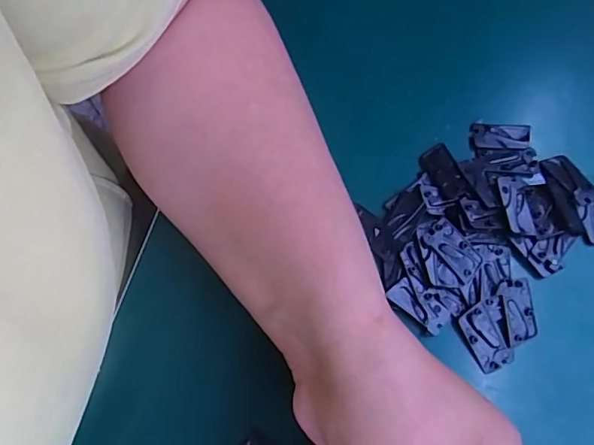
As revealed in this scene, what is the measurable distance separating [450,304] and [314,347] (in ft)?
0.336

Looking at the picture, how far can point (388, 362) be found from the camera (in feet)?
0.627

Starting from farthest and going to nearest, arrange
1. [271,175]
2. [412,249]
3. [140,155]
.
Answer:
[412,249], [140,155], [271,175]

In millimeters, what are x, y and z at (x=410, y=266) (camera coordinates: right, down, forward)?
(62, 24, 277)

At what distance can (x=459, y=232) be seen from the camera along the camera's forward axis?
0.909 ft

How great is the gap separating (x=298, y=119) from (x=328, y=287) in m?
0.082

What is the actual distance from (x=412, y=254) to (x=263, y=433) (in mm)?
122

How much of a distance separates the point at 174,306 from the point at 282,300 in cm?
8.9

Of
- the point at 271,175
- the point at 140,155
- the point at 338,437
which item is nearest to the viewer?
the point at 338,437

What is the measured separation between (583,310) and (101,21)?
27.2 cm

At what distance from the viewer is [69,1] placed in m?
0.172

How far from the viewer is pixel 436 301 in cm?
27.3

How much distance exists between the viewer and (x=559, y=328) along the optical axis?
274mm

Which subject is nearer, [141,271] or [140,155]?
[140,155]

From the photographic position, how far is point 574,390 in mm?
265

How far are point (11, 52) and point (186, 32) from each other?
4.13 inches

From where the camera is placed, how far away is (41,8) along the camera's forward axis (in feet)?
0.551

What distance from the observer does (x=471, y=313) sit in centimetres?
27.0

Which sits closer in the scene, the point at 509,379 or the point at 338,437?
the point at 338,437

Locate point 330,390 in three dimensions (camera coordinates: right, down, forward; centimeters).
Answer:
(1.3, 6.5, 19.7)

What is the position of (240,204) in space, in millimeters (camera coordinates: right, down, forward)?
(-25, -8, 221)

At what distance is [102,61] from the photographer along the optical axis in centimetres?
19.8

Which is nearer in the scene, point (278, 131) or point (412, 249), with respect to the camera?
point (278, 131)
